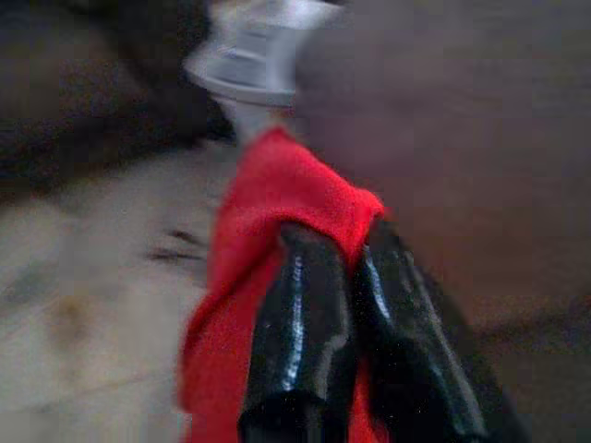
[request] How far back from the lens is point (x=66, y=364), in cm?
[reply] 81.9 centimeters
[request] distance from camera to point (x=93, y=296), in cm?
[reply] 87.3 centimeters
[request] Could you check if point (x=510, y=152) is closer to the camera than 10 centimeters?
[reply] no
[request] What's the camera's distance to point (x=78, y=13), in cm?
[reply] 78.2 centimeters
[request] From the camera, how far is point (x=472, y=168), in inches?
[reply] 8.9 inches
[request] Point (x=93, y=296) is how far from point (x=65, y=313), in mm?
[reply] 75 millimeters
